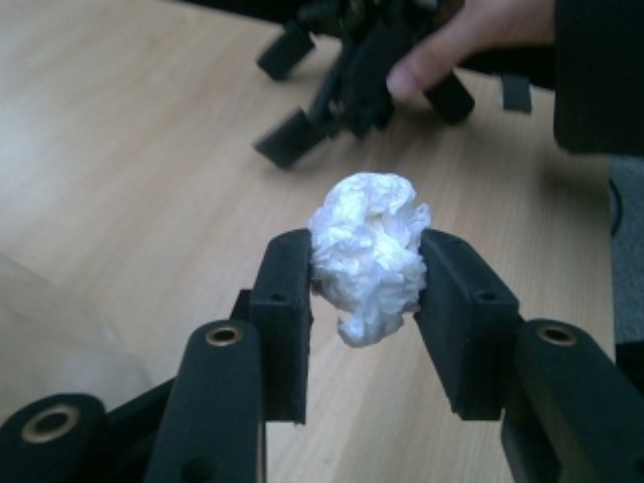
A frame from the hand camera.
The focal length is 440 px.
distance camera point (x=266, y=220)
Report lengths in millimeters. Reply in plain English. About 248 mm.
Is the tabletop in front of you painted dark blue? No, it's light wood-coloured.
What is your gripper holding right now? A crumpled white wad.
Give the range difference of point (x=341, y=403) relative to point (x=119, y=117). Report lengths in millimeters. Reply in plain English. My estimate is -107 mm.
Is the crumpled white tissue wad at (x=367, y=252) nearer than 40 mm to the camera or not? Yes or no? No.
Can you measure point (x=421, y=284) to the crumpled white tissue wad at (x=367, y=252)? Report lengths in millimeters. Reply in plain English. I'd say 14 mm.
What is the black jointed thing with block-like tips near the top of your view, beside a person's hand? It looks like another robotic gripper.
